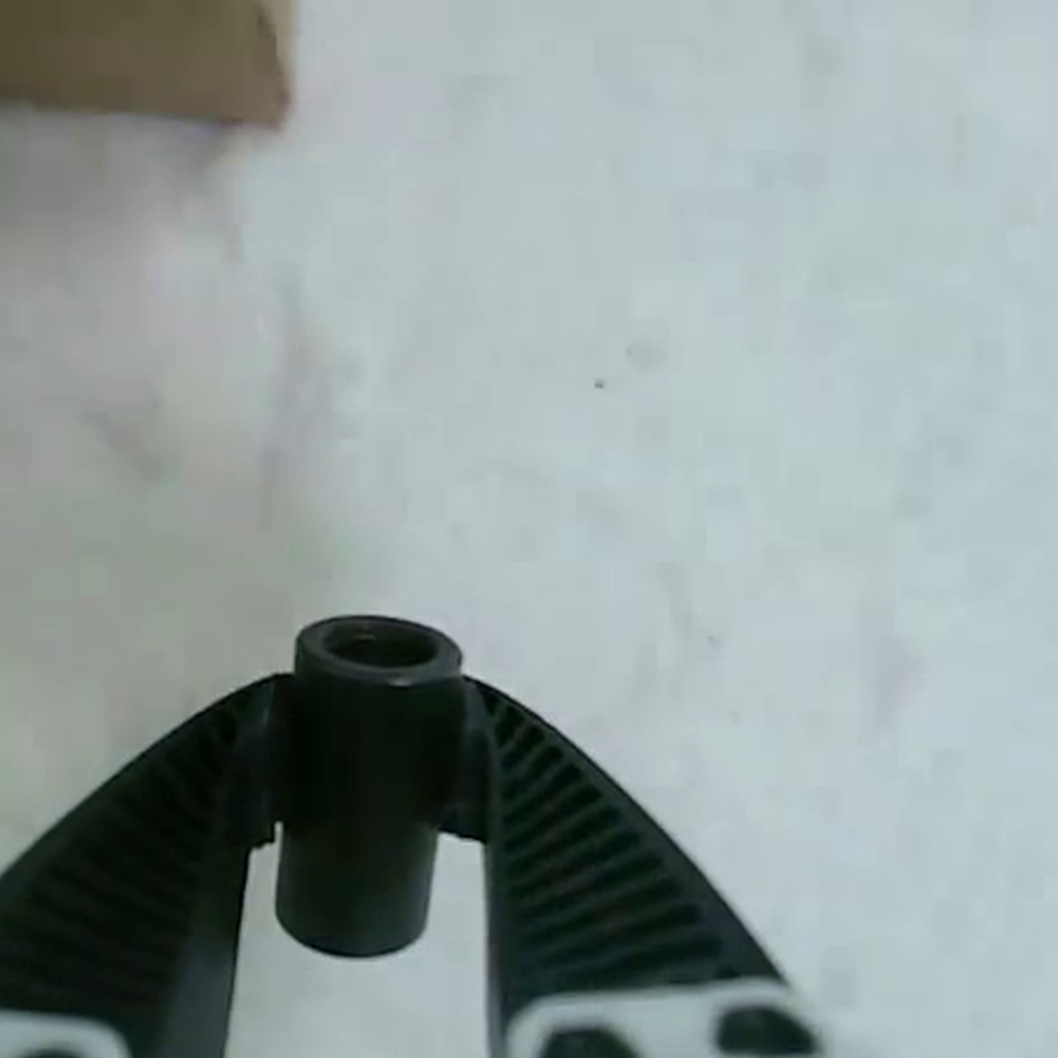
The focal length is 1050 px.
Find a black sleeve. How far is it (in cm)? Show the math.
Pixel: (371, 785)
Opposite edges: (371, 957), (395, 620)
Apparent span = √((395 − 371)² + (957 − 620)²) = 338 px
True span ≈ 3.9 cm
Distance = focal length × true span / apparent span = 1050 × 3.9 / 338 = 12.1 cm
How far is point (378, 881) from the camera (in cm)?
12.0
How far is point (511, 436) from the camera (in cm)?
15.7
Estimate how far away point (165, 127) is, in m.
0.16
